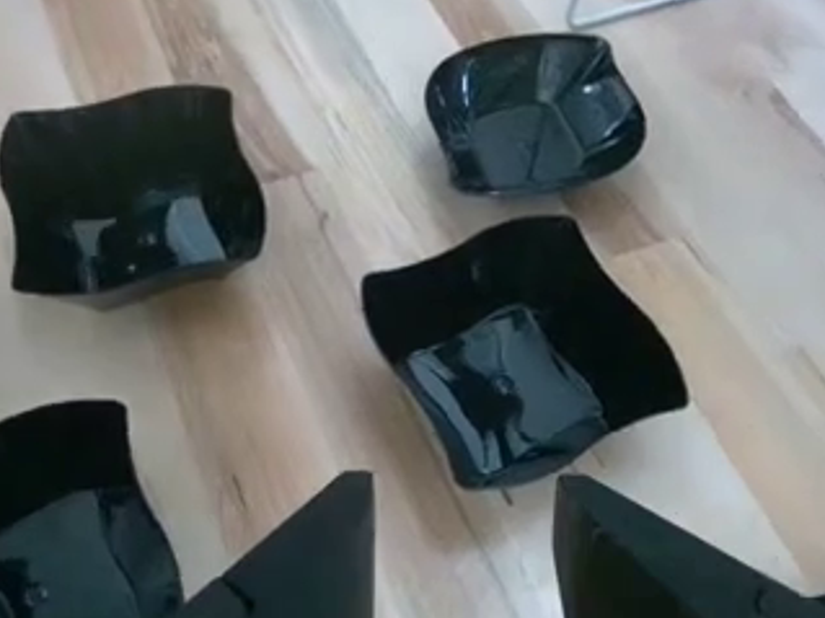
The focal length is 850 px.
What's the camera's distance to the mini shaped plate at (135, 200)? 0.315 metres
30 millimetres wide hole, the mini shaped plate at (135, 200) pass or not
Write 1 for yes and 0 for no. 0
